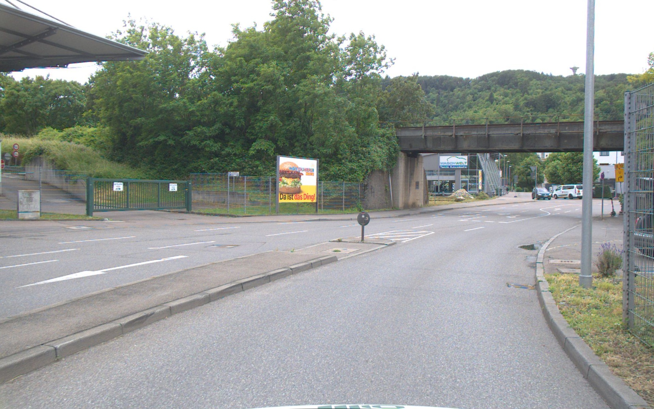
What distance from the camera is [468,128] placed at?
137 feet

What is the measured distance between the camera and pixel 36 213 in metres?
24.0

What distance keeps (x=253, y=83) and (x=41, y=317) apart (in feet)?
114

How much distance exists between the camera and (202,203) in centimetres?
3725

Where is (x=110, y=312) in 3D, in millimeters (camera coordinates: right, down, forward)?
(-2619, 1247, 6503)

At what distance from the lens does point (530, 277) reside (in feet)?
36.5

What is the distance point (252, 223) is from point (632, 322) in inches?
856

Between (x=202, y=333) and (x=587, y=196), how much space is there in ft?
20.7

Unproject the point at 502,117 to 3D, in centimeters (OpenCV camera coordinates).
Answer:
(1222, -574, 3961)

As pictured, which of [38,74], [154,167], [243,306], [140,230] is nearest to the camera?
[243,306]

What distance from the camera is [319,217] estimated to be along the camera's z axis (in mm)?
30844

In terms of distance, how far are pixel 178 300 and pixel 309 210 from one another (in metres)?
29.3

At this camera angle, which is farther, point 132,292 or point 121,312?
point 132,292

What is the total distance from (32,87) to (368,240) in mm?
77882

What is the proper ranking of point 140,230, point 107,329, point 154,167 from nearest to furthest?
point 107,329 < point 140,230 < point 154,167

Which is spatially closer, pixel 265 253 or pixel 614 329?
pixel 614 329

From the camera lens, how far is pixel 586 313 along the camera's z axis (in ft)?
23.3

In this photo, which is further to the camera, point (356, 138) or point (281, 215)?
point (356, 138)

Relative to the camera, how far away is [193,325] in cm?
646

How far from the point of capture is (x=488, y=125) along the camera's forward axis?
133ft

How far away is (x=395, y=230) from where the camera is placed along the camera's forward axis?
75.6 ft

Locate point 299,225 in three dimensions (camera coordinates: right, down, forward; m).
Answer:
(-1.53, 1.08, 25.94)

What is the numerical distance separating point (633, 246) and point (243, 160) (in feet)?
119
